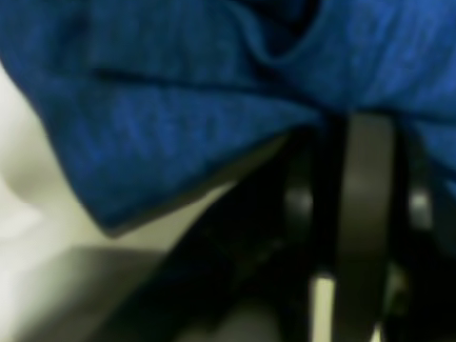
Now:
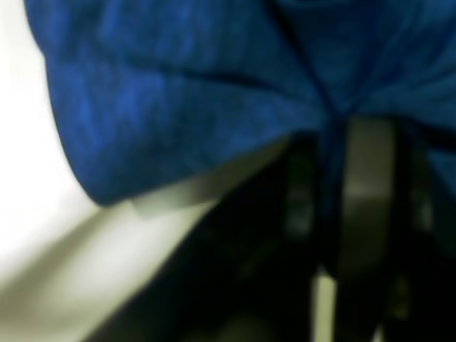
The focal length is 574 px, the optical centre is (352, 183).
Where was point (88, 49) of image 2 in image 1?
moved
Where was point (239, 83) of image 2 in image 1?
moved
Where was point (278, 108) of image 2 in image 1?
moved
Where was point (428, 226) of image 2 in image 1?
on the gripper
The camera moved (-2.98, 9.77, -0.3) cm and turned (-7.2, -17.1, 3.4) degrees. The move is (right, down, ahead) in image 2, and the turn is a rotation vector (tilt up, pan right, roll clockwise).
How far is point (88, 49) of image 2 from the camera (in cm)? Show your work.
In image 1: it moved, so can't triangulate
Estimated depth ≈ 10.8 cm
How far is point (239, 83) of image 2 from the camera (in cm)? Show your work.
In image 1: it moved, so can't triangulate
Estimated depth ≈ 11.2 cm
